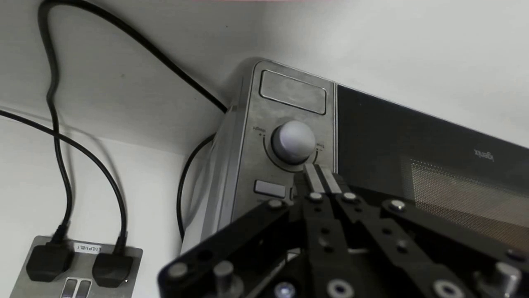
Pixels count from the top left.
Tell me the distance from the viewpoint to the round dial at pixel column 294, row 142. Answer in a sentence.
The round dial at pixel column 294, row 142 is at a depth of 20.3 cm.

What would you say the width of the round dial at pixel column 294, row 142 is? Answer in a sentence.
Measured across, the round dial at pixel column 294, row 142 comes to 3.3 cm.

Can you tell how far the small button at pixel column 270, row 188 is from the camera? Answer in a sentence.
In camera coordinates, the small button at pixel column 270, row 188 has a depth of 19.4 cm.

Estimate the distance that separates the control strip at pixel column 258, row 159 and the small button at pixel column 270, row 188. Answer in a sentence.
The 3D distance between the control strip at pixel column 258, row 159 and the small button at pixel column 270, row 188 comes to 2.2 cm.

